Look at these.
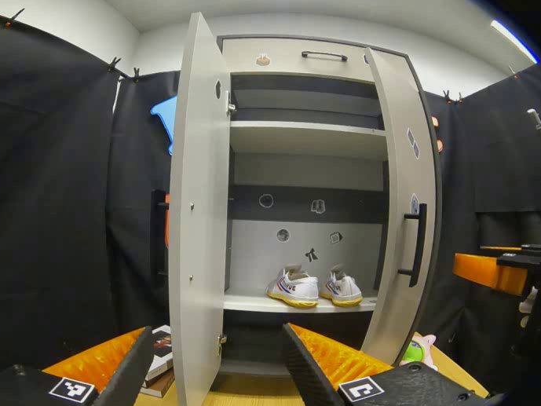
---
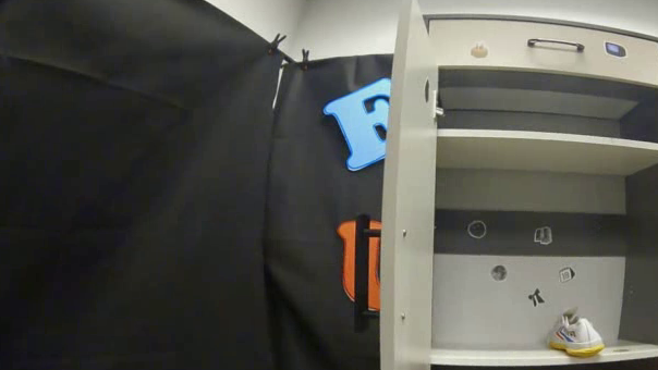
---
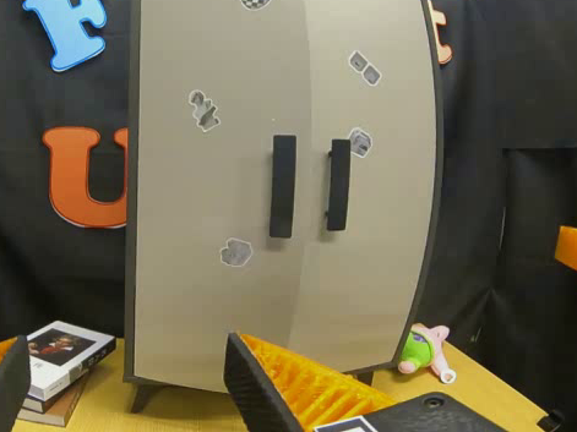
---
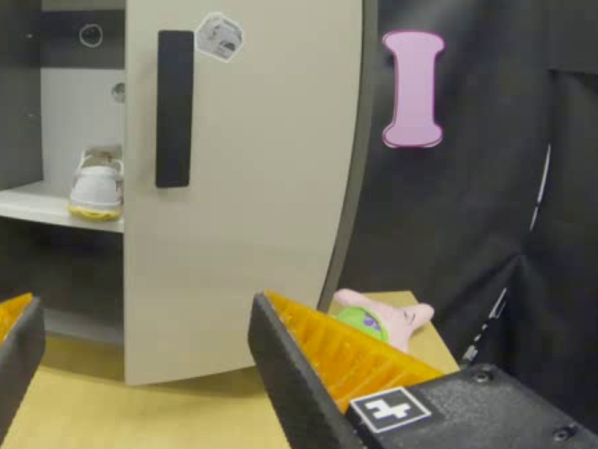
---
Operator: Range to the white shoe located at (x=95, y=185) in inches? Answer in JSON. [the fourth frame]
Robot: {"value_in": 19.0}
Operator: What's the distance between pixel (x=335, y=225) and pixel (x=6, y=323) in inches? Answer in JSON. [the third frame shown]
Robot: {"value_in": 39.1}
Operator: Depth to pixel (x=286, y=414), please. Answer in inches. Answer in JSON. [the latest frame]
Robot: {"value_in": 4.7}
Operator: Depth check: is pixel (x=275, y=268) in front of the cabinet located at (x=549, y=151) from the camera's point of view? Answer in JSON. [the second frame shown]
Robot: {"value": false}
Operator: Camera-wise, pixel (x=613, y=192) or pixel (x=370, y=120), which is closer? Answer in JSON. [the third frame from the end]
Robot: {"value": "pixel (x=613, y=192)"}
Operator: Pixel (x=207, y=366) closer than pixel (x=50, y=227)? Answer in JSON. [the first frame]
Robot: {"value": true}
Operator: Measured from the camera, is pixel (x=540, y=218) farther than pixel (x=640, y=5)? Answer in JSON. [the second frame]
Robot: {"value": false}
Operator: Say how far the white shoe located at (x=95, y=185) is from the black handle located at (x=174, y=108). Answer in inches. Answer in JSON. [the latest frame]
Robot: {"value_in": 7.9}
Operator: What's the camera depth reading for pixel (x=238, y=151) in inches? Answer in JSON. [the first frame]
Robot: {"value_in": 29.3}
